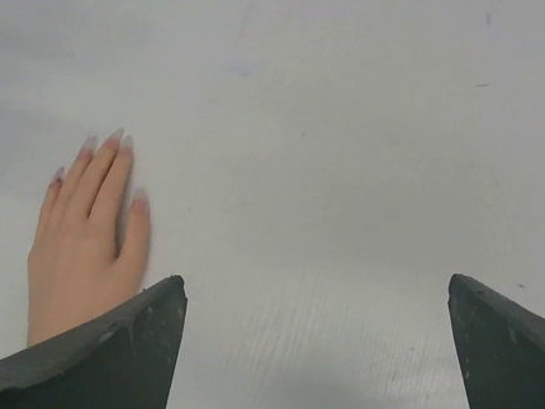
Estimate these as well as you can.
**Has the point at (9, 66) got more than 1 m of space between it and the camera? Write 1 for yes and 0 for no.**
0

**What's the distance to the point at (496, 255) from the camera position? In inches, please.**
Roughly 14.6 in from the viewpoint.

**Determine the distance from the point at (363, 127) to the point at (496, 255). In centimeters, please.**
Best guess: 15.0 cm.

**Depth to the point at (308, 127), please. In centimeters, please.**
42.1 cm, roughly.

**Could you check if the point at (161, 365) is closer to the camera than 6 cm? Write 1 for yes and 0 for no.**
0

